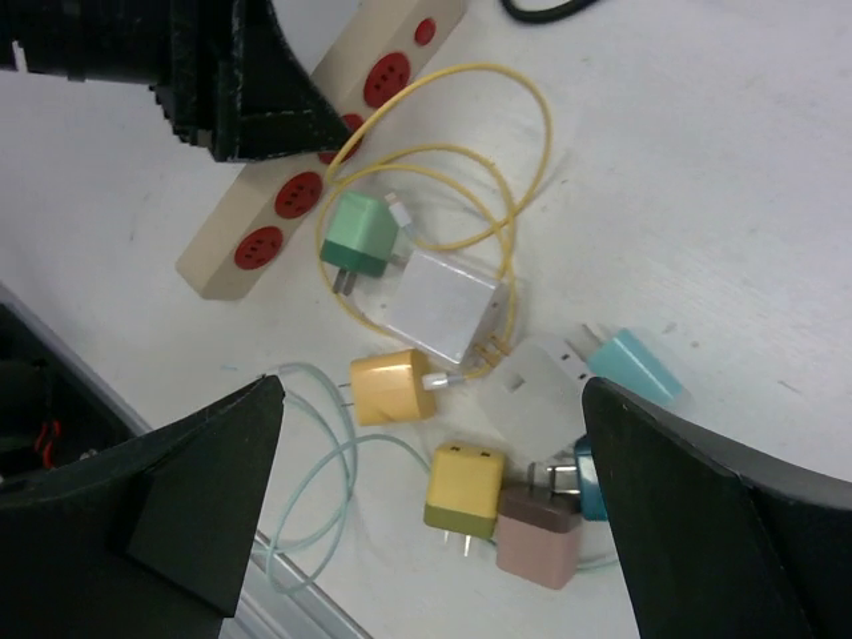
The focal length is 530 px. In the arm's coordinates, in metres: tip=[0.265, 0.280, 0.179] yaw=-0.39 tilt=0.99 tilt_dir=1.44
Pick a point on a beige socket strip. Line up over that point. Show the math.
Beige socket strip: at (273, 193)
Where the gripper would land: (524, 377)
Offset right in the image ≈ -0.150 m
Offset up in the image ≈ 0.109 m
Image right, in the arm's axes = (cos(yaw), sin(yaw)) = (cos(-0.39), sin(-0.39)) = (0.925, -0.380)
Image up, in the arm's axes = (-sin(yaw), cos(yaw)) = (0.380, 0.925)
Move = offset right × image right + offset up × image up = -0.150 × (0.925, -0.380) + 0.109 × (0.380, 0.925) = (-0.097, 0.158) m
Target = tip + move = (0.265, 0.280) + (-0.097, 0.158) = (0.168, 0.438) m
Distance to move = √((-0.097)² + 0.158²) = 0.185 m
Already lined up (within 0.02 m)? 0.185 ≥ 0.02, so no
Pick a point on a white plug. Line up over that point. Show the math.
White plug: at (530, 396)
Where the gripper would land: (524, 377)
Offset right in the image ≈ 0.003 m
Offset up in the image ≈ -0.010 m
Image right, in the arm's axes = (cos(yaw), sin(yaw)) = (cos(-0.39), sin(-0.39)) = (0.925, -0.380)
Image up, in the arm's axes = (-sin(yaw), cos(yaw)) = (0.380, 0.925)
Move = offset right × image right + offset up × image up = 0.003 × (0.925, -0.380) + (-0.010) × (0.380, 0.925) = (-0.001, -0.010) m
Target = tip + move = (0.265, 0.280) + (-0.001, -0.010) = (0.264, 0.270) m
Distance to move = √((-0.001)² + (-0.010)²) = 0.010 m
Already lined up (within 0.02 m)? 0.010 < 0.02, so yes
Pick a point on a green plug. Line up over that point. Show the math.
Green plug: at (362, 232)
Where the gripper would land: (524, 377)
Offset right in the image ≈ -0.091 m
Offset up in the image ≈ 0.083 m
Image right, in the arm's axes = (cos(yaw), sin(yaw)) = (cos(-0.39), sin(-0.39)) = (0.925, -0.380)
Image up, in the arm's axes = (-sin(yaw), cos(yaw)) = (0.380, 0.925)
Move = offset right × image right + offset up × image up = -0.091 × (0.925, -0.380) + 0.083 × (0.380, 0.925) = (-0.053, 0.111) m
Target = tip + move = (0.265, 0.280) + (-0.053, 0.111) = (0.212, 0.391) m
Distance to move = √((-0.053)² + 0.111²) = 0.123 m
Already lined up (within 0.02 m)? 0.123 ≥ 0.02, so no
